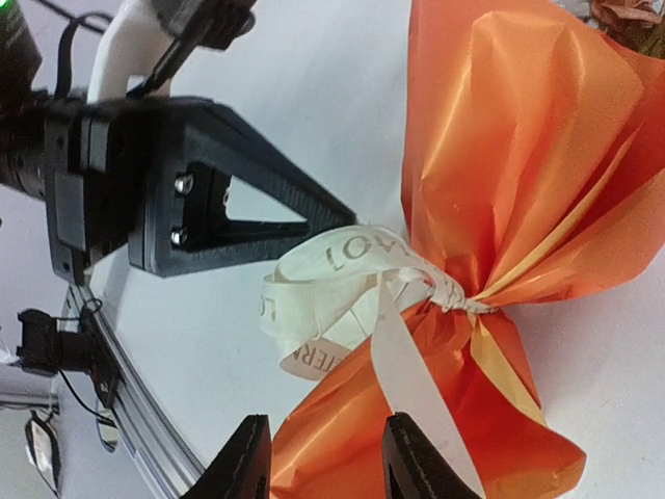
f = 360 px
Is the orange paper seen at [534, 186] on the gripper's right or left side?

right

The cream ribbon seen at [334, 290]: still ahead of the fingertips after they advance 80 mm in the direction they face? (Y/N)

N.

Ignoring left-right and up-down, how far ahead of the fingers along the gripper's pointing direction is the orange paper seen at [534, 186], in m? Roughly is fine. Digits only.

0.05

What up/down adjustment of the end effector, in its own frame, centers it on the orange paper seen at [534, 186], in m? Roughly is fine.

0.06 up

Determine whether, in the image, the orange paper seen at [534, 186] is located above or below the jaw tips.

Above.

